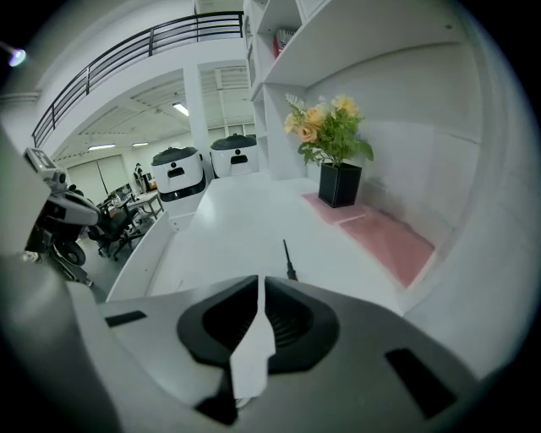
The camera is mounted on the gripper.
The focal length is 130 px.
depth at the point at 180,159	1083 millimetres.
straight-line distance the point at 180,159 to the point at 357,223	1457 millimetres.
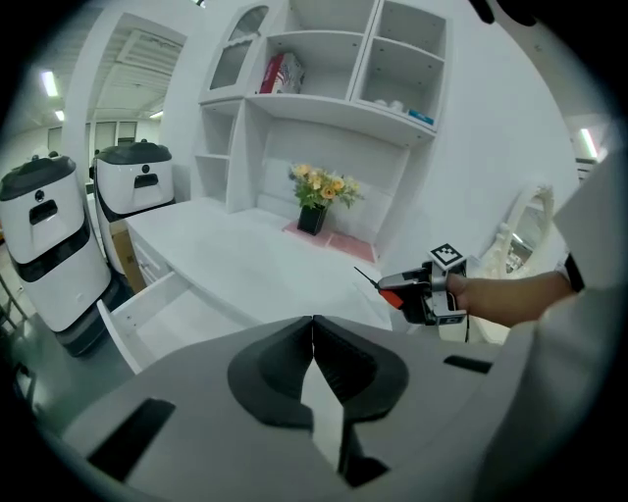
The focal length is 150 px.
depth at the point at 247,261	398 millimetres.
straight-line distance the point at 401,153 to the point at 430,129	253 millimetres.
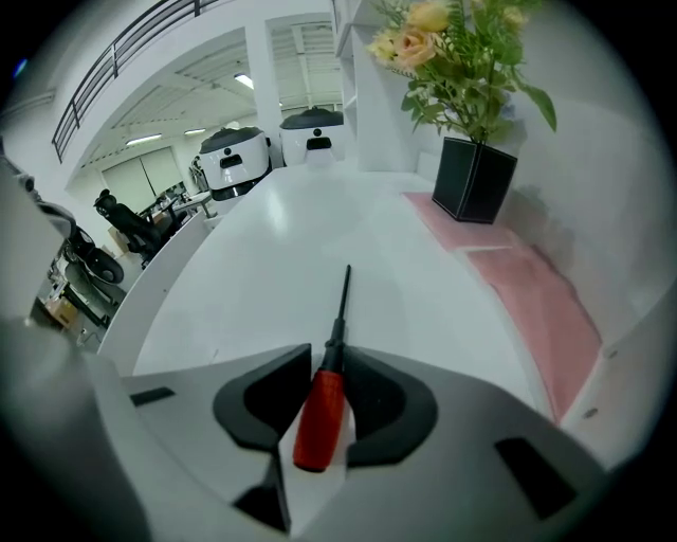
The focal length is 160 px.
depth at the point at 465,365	89 millimetres.
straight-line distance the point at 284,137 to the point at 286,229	1172 millimetres.
